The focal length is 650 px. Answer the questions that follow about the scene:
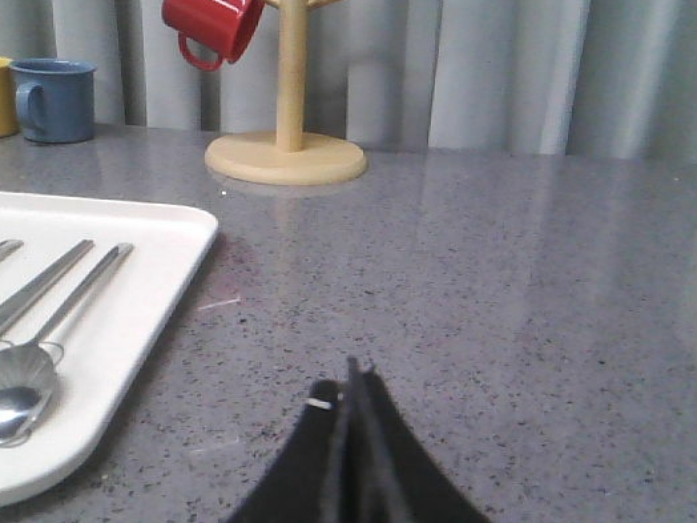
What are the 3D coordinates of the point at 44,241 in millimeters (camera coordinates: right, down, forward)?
(-190, -13, 408)

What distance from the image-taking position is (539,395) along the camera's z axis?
0.293 metres

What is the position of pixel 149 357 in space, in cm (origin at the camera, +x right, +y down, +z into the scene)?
(-9.1, 4.4, 30.1)

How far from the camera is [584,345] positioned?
0.336 m

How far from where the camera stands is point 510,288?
391 mm

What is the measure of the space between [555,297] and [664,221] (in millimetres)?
198

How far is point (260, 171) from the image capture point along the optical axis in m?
0.550

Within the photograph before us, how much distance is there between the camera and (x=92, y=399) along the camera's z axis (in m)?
0.268

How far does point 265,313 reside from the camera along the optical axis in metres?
0.343

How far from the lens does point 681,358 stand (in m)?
0.330

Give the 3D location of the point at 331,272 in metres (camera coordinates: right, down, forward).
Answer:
(-0.010, 0.006, 0.397)

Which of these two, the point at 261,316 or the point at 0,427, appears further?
the point at 261,316

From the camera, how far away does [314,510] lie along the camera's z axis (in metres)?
0.074

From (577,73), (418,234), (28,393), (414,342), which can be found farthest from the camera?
(577,73)

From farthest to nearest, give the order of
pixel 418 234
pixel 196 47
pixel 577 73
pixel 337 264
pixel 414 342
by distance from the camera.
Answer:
pixel 577 73
pixel 196 47
pixel 418 234
pixel 337 264
pixel 414 342

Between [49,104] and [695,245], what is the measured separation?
0.557m

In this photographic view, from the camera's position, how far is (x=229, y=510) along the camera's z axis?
22.1cm

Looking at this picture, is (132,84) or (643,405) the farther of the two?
(132,84)

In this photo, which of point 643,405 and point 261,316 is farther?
point 261,316

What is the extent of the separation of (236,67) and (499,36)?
26.7 cm

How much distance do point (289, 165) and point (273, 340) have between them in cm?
27.3

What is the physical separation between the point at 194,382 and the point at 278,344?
48 millimetres

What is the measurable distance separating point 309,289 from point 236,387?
10.0cm
